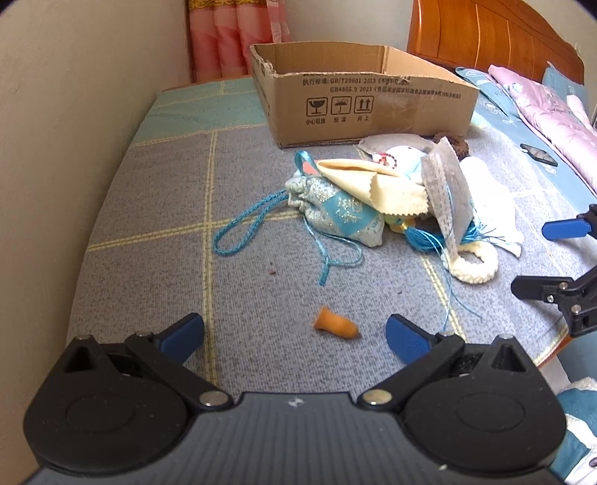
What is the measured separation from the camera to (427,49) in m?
0.879

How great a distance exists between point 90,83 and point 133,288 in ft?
0.747

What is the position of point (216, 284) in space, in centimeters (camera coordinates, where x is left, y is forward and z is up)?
(4.8, 16.6, -2.1)

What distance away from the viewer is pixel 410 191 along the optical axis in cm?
16.4

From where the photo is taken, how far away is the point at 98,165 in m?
0.227

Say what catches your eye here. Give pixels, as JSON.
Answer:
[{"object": "wooden headboard", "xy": [485, 37]}]

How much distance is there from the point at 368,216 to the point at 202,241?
0.371 ft

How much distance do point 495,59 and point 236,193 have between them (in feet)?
5.132

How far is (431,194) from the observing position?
15.3 centimetres

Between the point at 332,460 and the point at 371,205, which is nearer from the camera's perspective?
the point at 332,460

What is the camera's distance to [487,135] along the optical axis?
0.313 metres

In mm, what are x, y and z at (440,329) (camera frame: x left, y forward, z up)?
(-87, 146, -48)

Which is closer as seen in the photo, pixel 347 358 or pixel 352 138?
pixel 347 358

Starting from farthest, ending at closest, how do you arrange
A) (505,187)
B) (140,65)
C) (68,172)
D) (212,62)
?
(212,62) > (140,65) > (505,187) > (68,172)

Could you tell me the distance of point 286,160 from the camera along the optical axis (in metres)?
0.248

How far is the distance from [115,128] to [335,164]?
273 millimetres

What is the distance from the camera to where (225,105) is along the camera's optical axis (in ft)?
1.101

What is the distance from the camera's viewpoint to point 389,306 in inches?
6.14
